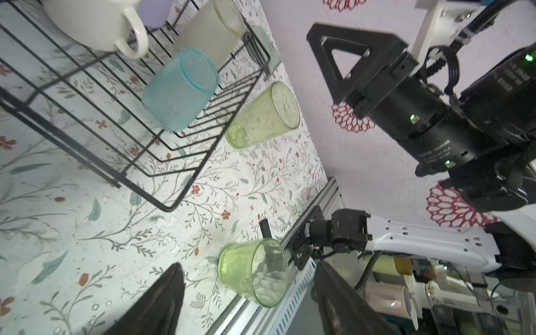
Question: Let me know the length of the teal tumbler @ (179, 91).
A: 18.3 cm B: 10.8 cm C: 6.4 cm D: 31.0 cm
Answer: B

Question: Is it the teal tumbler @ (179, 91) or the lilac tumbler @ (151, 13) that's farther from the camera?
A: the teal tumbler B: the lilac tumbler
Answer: B

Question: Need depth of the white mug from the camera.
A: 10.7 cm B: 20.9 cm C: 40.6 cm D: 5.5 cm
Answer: B

